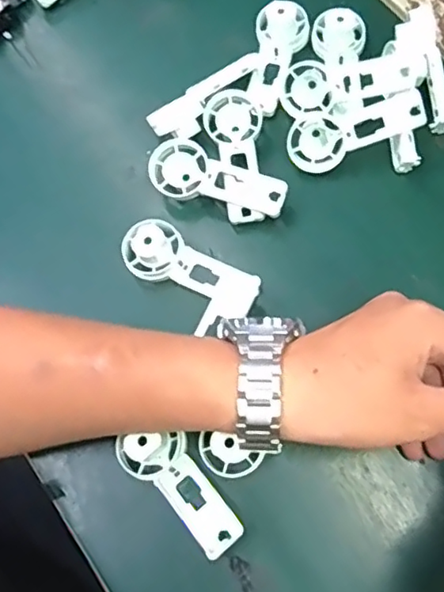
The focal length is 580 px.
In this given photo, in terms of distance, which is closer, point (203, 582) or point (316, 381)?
point (316, 381)

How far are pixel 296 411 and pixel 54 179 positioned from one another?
262mm

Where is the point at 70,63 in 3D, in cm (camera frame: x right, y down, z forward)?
(-11.5, -17.9, 45.8)

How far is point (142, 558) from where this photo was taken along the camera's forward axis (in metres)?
0.356

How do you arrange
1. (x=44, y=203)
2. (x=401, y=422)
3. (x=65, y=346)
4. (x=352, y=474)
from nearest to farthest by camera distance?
(x=401, y=422) < (x=65, y=346) < (x=352, y=474) < (x=44, y=203)

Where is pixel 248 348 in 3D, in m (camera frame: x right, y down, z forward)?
(0.014, 0.027, 0.300)

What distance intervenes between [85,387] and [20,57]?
29.6cm

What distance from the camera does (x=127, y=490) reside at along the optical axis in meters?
0.366

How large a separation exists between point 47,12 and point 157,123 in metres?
0.164

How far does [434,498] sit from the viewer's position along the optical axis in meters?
0.340

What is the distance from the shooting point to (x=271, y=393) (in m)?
0.285

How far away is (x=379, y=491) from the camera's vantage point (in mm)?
347

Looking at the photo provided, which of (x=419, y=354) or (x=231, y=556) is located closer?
(x=419, y=354)

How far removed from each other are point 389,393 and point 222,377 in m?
0.082

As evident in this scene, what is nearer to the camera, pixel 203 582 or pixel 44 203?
pixel 203 582

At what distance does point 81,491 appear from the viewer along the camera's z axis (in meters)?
0.369

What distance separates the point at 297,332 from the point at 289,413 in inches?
1.95

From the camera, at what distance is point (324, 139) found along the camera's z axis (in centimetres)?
40.9

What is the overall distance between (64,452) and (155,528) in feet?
0.239

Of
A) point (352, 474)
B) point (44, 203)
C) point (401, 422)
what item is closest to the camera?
point (401, 422)

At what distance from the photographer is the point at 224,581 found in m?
0.344

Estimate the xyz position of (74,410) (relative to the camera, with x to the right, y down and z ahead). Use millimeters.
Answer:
(-76, 60, 320)

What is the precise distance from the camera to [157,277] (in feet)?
1.282
